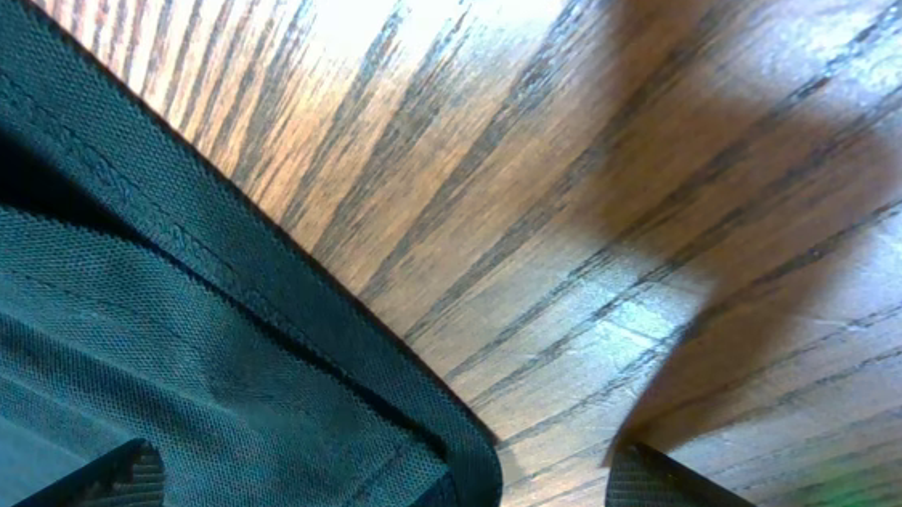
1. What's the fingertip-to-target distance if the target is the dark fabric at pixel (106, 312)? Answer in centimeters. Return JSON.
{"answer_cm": 6.3}
